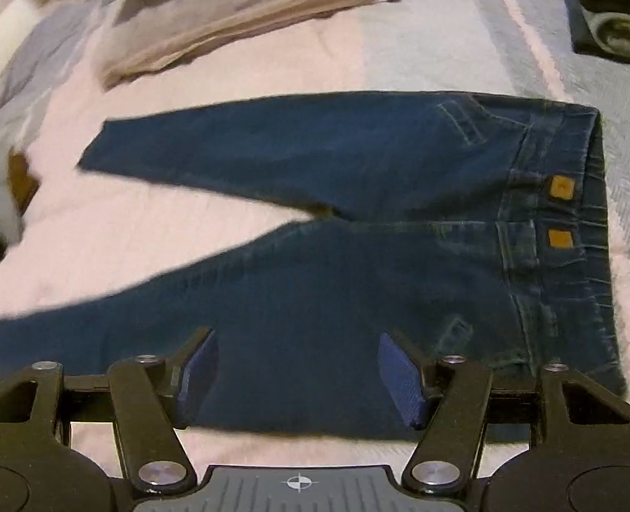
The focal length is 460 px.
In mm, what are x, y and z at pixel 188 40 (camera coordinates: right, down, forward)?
(-246, -419, 818)

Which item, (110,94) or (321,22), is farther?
(110,94)

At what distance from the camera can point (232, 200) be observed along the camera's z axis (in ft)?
1.934

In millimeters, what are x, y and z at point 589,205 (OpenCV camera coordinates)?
(272, -46, 402)

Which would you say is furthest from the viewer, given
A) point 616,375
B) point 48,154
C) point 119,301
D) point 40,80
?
point 40,80

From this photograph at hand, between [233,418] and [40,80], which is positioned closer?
[233,418]

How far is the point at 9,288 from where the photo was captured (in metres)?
0.693

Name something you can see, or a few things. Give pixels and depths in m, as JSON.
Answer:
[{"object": "waistband", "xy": [587, 227], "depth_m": 0.388}]

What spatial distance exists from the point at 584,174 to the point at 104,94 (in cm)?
95.7

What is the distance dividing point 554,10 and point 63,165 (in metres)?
0.936

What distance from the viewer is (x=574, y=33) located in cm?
52.5

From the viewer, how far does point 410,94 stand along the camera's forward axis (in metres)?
0.574

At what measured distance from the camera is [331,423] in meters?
0.379

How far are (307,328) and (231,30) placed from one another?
630mm

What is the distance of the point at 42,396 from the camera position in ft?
0.240

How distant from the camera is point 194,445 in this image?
0.420 metres

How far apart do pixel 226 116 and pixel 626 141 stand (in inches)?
22.26

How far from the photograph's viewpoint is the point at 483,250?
391 millimetres
